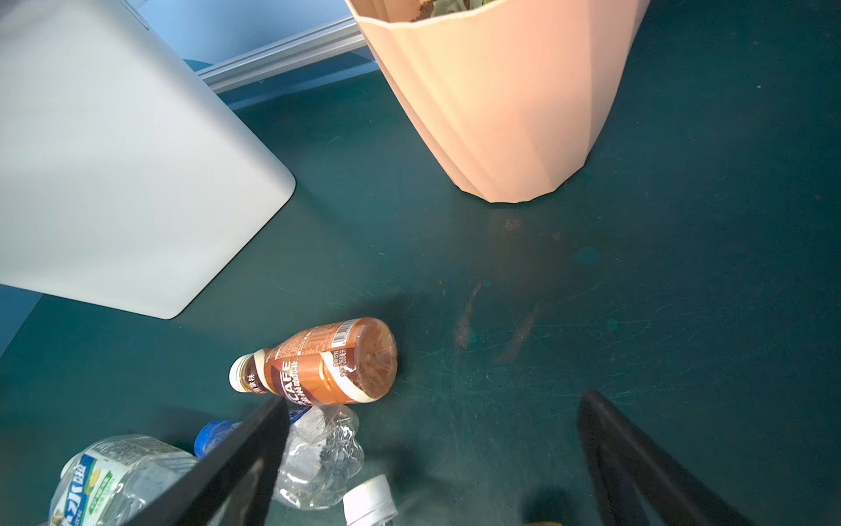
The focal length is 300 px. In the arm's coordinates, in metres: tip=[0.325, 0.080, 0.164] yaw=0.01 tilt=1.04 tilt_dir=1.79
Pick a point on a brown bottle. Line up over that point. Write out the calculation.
Brown bottle: at (334, 364)
Spot straight below the gripper: (486, 424)
Offset right in the image ≈ -0.092 m
Offset up in the image ≈ 0.034 m
Image right, in the arm's axes = (cos(yaw), sin(yaw)) = (cos(0.01), sin(0.01)) = (1.000, 0.010)
Image up, in the arm's axes = (-sin(yaw), cos(yaw)) = (-0.010, 1.000)
Move = offset right × image right + offset up × image up = -0.092 × (1.000, 0.010) + 0.034 × (-0.010, 1.000) = (-0.092, 0.033) m
New position = tip + move = (0.325, 0.080) + (-0.092, 0.033) = (0.233, 0.113) m
Distance to move = √((-0.092)² + 0.033²) = 0.098 m
Lined up before the move (within 0.02 m)? 0.098 ≥ 0.02, so no
